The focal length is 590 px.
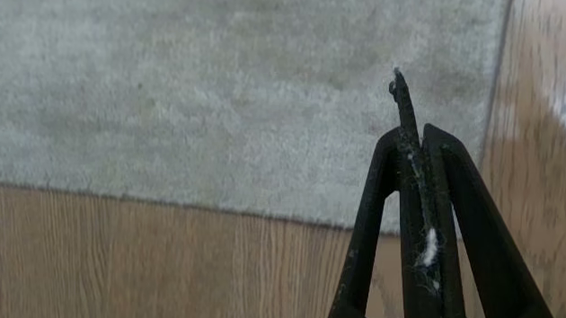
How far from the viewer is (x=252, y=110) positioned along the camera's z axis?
1.884 ft

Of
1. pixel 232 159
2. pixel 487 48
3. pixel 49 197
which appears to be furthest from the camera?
pixel 49 197

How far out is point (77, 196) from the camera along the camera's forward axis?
2.044 ft

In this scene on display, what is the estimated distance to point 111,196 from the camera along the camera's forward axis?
0.610m

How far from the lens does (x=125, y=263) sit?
0.622 m

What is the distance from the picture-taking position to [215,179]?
1.924ft

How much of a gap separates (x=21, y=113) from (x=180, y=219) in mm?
188

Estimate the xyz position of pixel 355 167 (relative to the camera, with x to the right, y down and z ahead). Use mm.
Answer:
(71, 9, 552)

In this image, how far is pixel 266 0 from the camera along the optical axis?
56.4cm

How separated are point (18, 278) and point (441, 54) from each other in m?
0.493

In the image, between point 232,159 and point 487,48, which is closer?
point 487,48

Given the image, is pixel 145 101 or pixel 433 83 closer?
pixel 433 83

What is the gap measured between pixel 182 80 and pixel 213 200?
4.77 inches

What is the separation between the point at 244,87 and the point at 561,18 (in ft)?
1.029

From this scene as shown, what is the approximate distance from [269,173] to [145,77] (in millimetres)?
152

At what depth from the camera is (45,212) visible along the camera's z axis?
24.92 inches

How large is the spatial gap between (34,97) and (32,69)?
27 millimetres

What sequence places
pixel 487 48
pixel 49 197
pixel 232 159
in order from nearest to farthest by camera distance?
pixel 487 48, pixel 232 159, pixel 49 197

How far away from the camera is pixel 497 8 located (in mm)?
526

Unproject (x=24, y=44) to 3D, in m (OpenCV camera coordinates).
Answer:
(-0.247, -0.111, 0.608)

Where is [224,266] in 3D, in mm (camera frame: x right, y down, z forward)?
(-58, 111, 604)

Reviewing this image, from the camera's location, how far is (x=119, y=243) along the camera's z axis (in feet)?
2.038

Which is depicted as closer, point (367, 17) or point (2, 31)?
point (367, 17)
